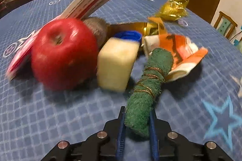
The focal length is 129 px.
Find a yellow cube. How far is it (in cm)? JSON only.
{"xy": [116, 65], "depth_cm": 11.3}
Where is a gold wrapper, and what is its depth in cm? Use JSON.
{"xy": [171, 8], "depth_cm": 24.5}
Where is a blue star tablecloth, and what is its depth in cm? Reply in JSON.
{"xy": [32, 123], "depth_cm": 10.2}
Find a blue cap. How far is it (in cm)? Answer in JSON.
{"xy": [128, 35], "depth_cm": 17.2}
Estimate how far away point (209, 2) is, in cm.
128.3
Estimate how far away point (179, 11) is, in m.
0.246
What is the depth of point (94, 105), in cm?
12.8
